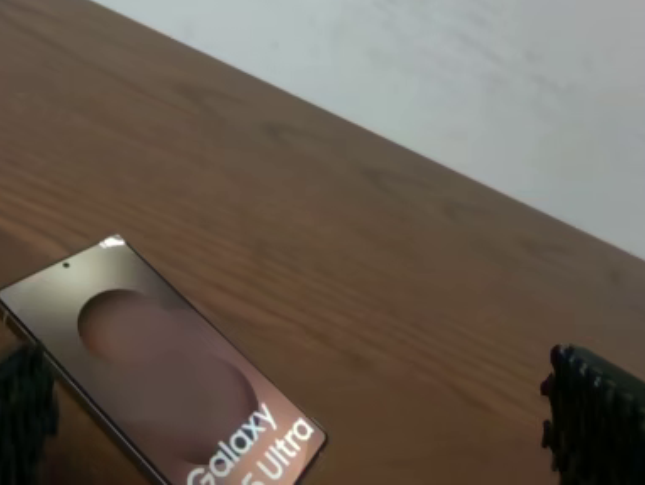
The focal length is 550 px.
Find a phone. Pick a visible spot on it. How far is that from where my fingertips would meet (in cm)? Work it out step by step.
Where the fingertips would meet: at (304, 376), depth ≈ 9.5 cm
Phone: at (191, 409), depth ≈ 25.3 cm
Forward = object depth − fingertip depth = 25.3 − 9.5 = 15.8 cm
Right of the fingertips ≈ -5.4 cm
Down from the fingertips ≈ 7.2 cm
Straight-line distance = √(forward² + right² + down²) = √(15.8² + (-5.4)² + 7.2²) = 18.2 cm
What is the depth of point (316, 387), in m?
0.311
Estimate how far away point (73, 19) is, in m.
0.511
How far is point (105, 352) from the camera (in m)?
0.255
